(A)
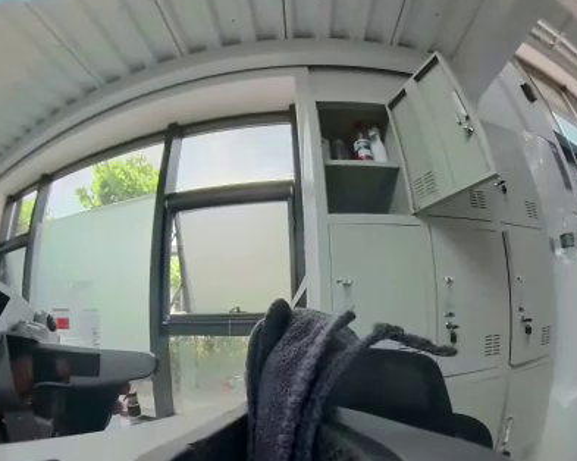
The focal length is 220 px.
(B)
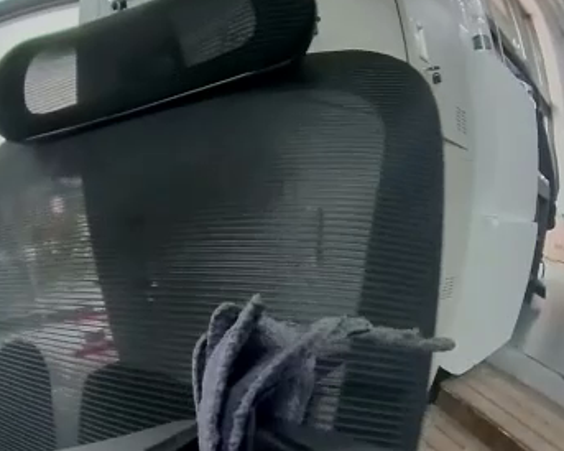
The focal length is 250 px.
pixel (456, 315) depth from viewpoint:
73.0 centimetres
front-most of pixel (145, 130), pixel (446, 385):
pixel (145, 130)
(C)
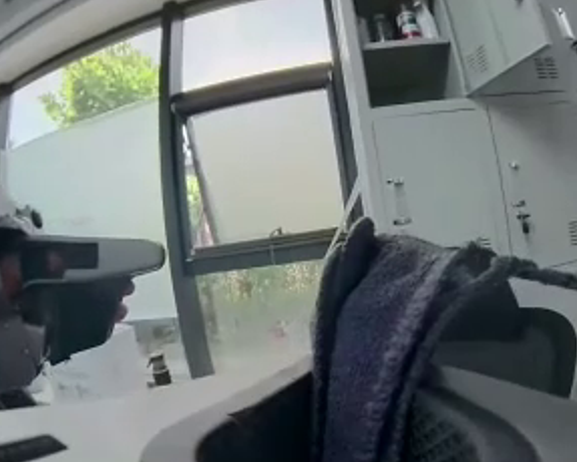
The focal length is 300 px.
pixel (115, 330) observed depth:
124.4 centimetres
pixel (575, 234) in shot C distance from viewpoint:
56.9 centimetres
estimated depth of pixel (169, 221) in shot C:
158.7 centimetres
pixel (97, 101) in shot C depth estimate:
178.9 centimetres
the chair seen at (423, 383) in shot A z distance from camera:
32.1 centimetres
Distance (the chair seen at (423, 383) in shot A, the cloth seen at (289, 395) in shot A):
41.9 centimetres
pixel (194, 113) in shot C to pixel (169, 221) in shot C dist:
61.2 centimetres
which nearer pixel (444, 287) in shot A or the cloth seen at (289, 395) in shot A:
the cloth seen at (289, 395) in shot A
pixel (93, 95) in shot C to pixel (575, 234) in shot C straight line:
253.1 centimetres
